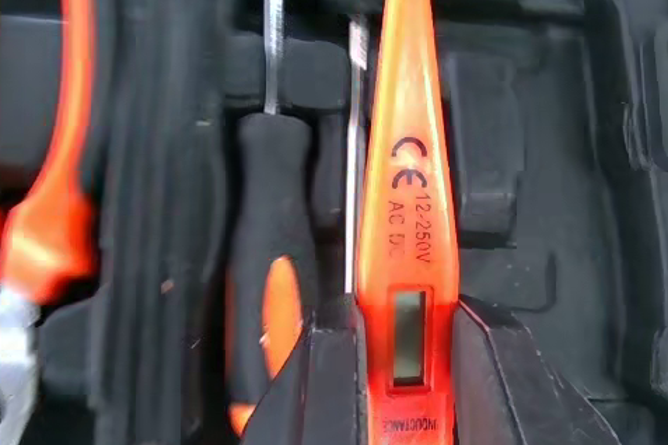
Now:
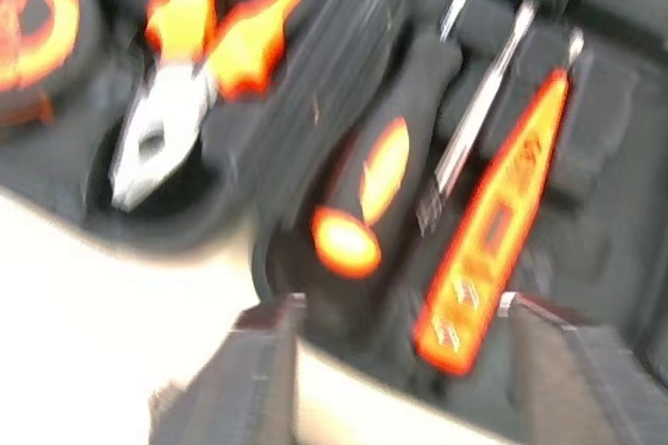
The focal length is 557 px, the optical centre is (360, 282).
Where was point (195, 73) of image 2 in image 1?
out of view
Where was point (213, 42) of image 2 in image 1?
[2, 244]
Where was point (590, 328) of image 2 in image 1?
on the gripper
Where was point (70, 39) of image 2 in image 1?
out of view
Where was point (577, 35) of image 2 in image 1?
hidden
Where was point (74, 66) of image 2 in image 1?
out of view
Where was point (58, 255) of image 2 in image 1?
out of view
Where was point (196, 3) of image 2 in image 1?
out of view
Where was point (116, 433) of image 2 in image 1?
out of view
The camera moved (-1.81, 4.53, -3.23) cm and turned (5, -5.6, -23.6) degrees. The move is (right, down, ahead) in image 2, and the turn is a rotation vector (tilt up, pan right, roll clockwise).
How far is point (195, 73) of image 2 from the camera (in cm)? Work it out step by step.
In image 1: out of view, so can't triangulate
Depth by eye: about 16.6 cm
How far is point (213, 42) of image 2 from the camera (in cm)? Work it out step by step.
In image 1: (2, 244)
Lens distortion: small
Corrected for the turn = (2, 244) rotated by (-5, 5.6, 23.6) degrees = (109, 172)
Shift in y = 172 - 42 = 130 px
Pixels from centre = 172 - 282 = -110 px
Depth = (focal length * move down - pixels from centre * move ahead) / shift = (557 * 4.53 - (-110) * (-3.23)) / 130 = (2523.21 - 355.3) / 130 = 2167.91 / 130 = 16.7 cm
